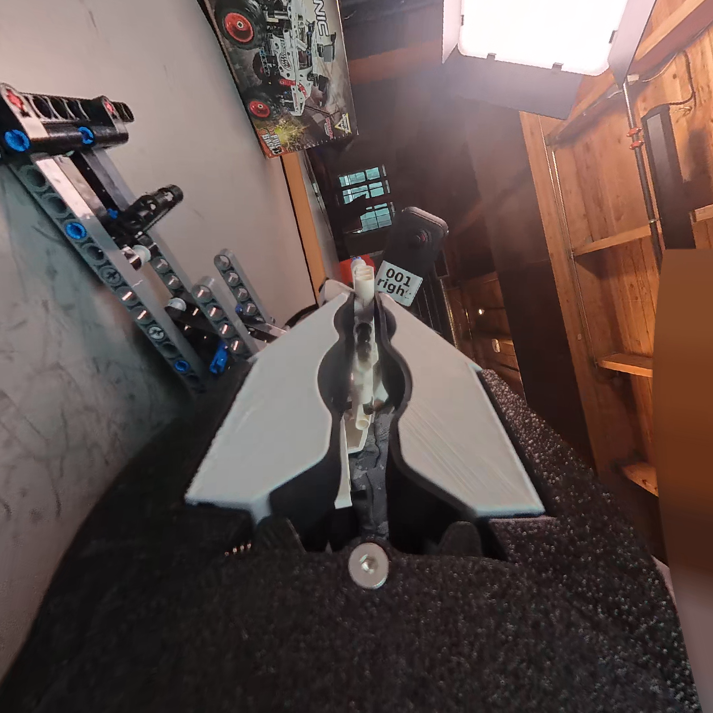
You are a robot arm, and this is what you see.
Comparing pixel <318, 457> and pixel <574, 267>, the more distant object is pixel <574, 267>.
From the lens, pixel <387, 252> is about 31.0 centimetres away.
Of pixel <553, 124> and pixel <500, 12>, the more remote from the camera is pixel <553, 124>.
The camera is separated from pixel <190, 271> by 20.2 centimetres.
